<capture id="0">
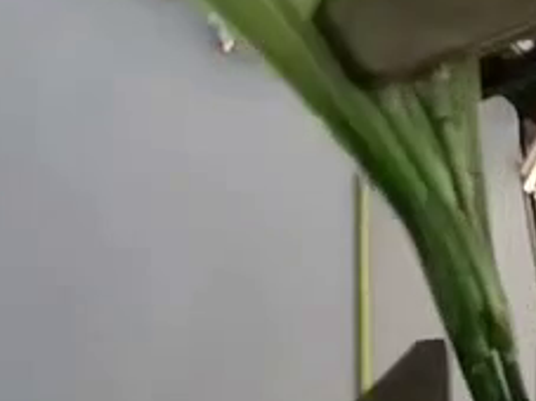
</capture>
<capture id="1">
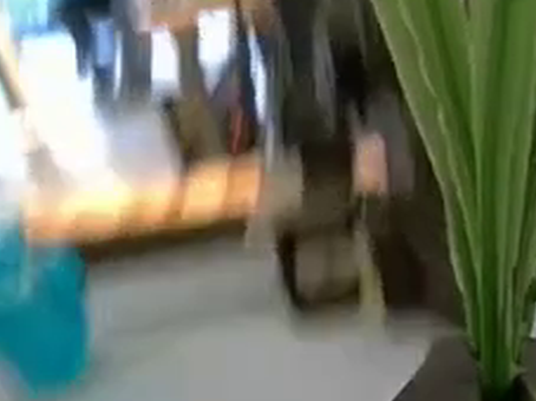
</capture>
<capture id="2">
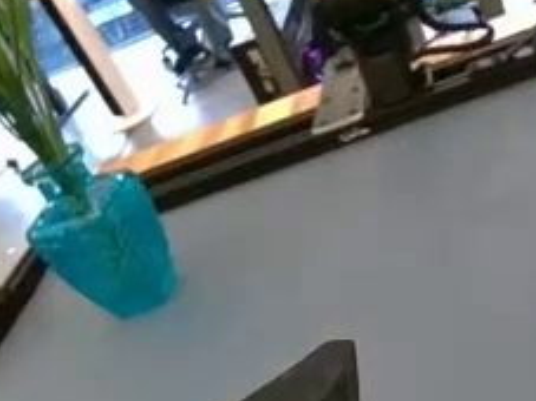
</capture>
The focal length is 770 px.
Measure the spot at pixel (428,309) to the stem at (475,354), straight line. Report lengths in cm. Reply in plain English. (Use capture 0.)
Roughly 30.1 centimetres.
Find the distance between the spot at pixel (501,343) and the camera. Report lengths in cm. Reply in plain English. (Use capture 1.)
Estimated at 9.5 centimetres.
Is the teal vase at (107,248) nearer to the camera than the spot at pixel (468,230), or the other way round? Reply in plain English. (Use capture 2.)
The spot at pixel (468,230), it seems.
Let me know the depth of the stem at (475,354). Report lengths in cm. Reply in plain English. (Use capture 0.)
Its depth is about 9.8 centimetres.
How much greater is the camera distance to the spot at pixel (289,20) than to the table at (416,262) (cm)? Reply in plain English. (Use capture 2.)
Close to 156.2 centimetres.
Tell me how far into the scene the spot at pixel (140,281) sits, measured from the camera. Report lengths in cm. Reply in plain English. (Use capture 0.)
29.1 centimetres from the camera.
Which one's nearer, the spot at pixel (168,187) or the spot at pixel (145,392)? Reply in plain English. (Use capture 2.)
The nearer one is the spot at pixel (145,392).
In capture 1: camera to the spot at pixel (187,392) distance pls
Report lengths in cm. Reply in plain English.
About 57.4 centimetres from the camera.
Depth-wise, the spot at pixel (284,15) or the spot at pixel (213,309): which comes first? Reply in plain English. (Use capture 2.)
Closer: the spot at pixel (213,309)
